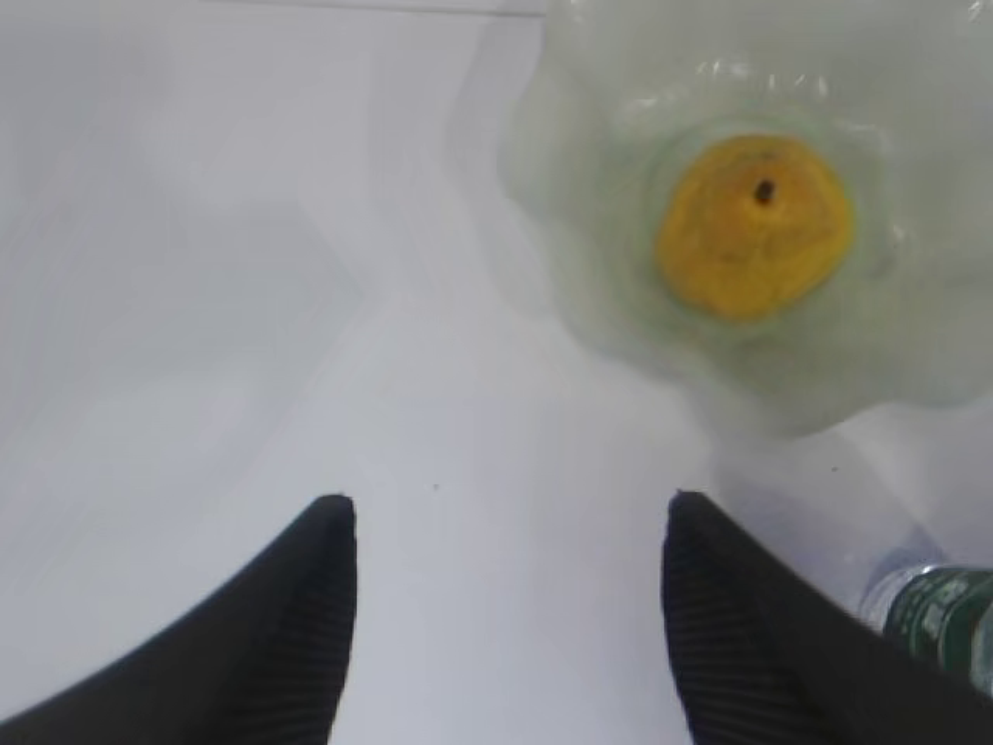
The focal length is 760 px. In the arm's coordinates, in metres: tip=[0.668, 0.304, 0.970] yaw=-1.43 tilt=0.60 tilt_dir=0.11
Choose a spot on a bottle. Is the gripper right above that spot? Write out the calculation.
Bottle: at (939, 613)
Going straight down, the gripper lands at: (495, 544)
Error right in the picture: about 0.143 m
Error up in the picture: about -0.018 m
Picture right, in the arm's axes = (cos(yaw), sin(yaw)) = (cos(-1.43), sin(-1.43)) = (0.140, -0.990)
Picture up, in the arm's axes = (-sin(yaw), cos(yaw)) = (0.990, 0.140)
Move = error right * picture right + error up * picture up = 0.143 * (0.140, -0.990) + (-0.018) * (0.990, 0.140) = (0.002, -0.144) m
New position = tip + move = (0.668, 0.304) + (0.002, -0.144) = (0.670, 0.160) m
Length of the move = sqrt(0.002^2 + (-0.144)^2) = 0.144 m
Lined up (within 0.02 m)? 0.144 >= 0.02, so no
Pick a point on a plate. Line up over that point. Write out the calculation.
Plate: at (619, 332)
Going straight down, the gripper lands at: (495, 544)
Error right in the picture: about 0.054 m
Error up in the picture: about 0.089 m
Picture right, in the arm's axes = (cos(yaw), sin(yaw)) = (cos(-1.43), sin(-1.43)) = (0.140, -0.990)
Picture up, in the arm's axes = (-sin(yaw), cos(yaw)) = (0.990, 0.140)
Move = error right * picture right + error up * picture up = 0.054 * (0.140, -0.990) + 0.089 * (0.990, 0.140) = (0.096, -0.041) m
New position = tip + move = (0.668, 0.304) + (0.096, -0.041) = (0.764, 0.263) m
Length of the move = sqrt(0.096^2 + (-0.041)^2) = 0.104 m
Lined up already (within 0.02 m)? 0.104 >= 0.02, so no
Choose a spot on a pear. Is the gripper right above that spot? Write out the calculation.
Pear: at (753, 225)
Going straight down, the gripper lands at: (495, 544)
Error right in the picture: about 0.085 m
Error up in the picture: about 0.106 m
Picture right, in the arm's axes = (cos(yaw), sin(yaw)) = (cos(-1.43), sin(-1.43)) = (0.140, -0.990)
Picture up, in the arm's axes = (-sin(yaw), cos(yaw)) = (0.990, 0.140)
Move = error right * picture right + error up * picture up = 0.085 * (0.140, -0.990) + 0.106 * (0.990, 0.140) = (0.117, -0.069) m
New position = tip + move = (0.668, 0.304) + (0.117, -0.069) = (0.785, 0.235) m
Length of the move = sqrt(0.117^2 + (-0.069)^2) = 0.136 m
Lined up (within 0.02 m)? 0.136 >= 0.02, so no
